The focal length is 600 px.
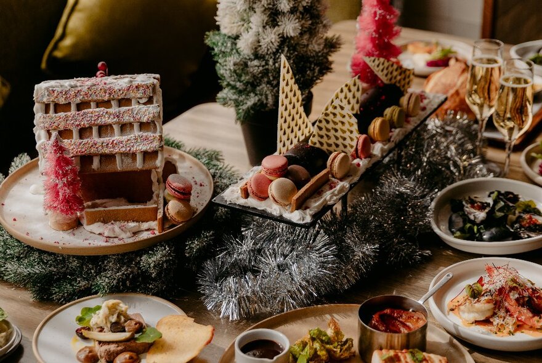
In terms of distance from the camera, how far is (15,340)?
1273 millimetres

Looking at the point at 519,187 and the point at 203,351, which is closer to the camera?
the point at 203,351

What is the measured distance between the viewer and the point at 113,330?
121 cm

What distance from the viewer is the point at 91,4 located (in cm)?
241

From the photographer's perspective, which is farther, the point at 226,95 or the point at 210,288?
the point at 226,95

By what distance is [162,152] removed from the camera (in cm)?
146

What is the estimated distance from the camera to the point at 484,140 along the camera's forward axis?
2012 mm

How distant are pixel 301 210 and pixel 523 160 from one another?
860 millimetres

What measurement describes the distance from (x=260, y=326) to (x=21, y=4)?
1.79 meters

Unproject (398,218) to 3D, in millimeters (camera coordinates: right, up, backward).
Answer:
(340, -99, -1589)

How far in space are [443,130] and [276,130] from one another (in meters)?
0.60

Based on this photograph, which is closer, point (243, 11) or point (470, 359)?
point (470, 359)

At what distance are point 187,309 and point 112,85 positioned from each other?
1.86ft

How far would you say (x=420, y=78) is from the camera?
95.5 inches

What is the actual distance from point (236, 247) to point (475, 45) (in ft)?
3.13

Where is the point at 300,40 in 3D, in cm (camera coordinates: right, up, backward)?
(9, 41, -175)

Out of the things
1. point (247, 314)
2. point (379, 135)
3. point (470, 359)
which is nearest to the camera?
point (470, 359)

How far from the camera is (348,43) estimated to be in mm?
2787

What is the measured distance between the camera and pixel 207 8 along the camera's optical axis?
9.35ft

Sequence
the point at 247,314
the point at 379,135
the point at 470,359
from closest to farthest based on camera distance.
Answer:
the point at 470,359 < the point at 247,314 < the point at 379,135

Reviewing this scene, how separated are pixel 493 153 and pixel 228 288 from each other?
3.61ft

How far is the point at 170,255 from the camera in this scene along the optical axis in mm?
1427

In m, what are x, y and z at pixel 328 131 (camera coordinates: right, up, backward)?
(0.15, 0.13, -1.56)
